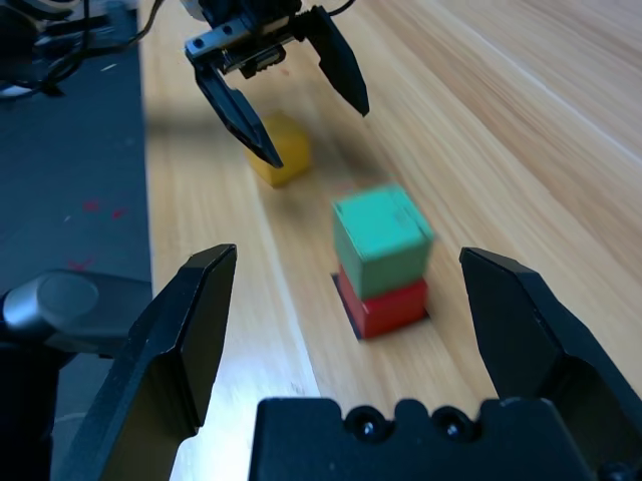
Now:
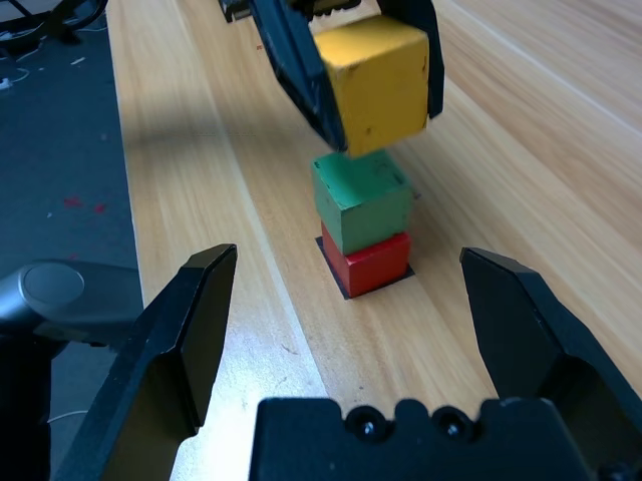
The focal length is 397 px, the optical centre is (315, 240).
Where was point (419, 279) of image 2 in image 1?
[435, 324]
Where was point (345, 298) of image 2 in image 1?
[358, 339]
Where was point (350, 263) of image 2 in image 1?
[366, 306]
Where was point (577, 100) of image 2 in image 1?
[603, 148]
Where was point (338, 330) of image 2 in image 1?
[349, 371]
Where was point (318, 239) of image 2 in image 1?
[334, 277]
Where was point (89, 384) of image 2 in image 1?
[93, 389]
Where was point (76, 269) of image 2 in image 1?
[91, 280]
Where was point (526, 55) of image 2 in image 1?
[552, 98]
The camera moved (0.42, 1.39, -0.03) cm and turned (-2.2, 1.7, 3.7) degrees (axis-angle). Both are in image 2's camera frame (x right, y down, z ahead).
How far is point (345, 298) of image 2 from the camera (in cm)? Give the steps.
Same point in image 1: (358, 339)
Lens distortion: small
Corrected for the turn = (358, 339) rotated by (2.2, -1.7, -3.7) degrees = (352, 320)
Shift in y = 320 − 298 = 22 px
Pixels from centre = 320 − 240 = 80 px
Depth = (focal length × move down − pixels from centre × move ahead) / shift = (397 × 1.39 − 80 × (-0.03)) / 22 = (551.83 − (-2.4)) / 22 = 554.23 / 22 = 25.2 cm
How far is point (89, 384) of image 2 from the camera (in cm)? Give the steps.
Same point in image 1: (93, 389)
Lens distortion: small
Corrected for the turn = (93, 389) rotated by (2.2, -1.7, -3.7) degrees = (90, 389)
Shift in y = 389 − 384 = 5 px, too small to triangulate
Depth ≈ 99.8 cm
